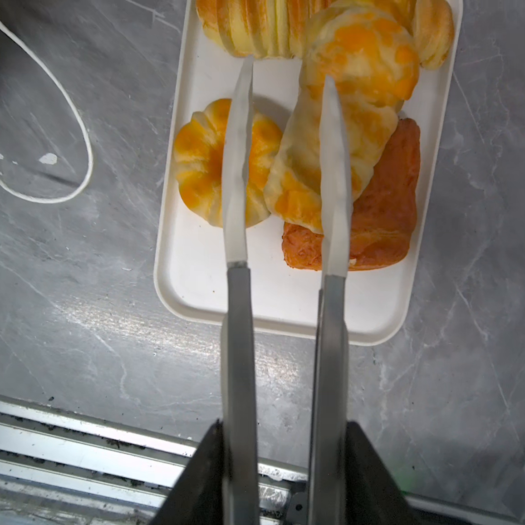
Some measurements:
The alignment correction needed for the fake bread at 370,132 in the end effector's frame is 5.8cm to the right and 7.0cm up.
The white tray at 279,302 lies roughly 17.8cm from the fingertips.
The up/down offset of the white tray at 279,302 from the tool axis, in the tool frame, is 6.4cm down.
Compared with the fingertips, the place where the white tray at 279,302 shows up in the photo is higher.
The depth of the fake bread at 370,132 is 19.5cm.
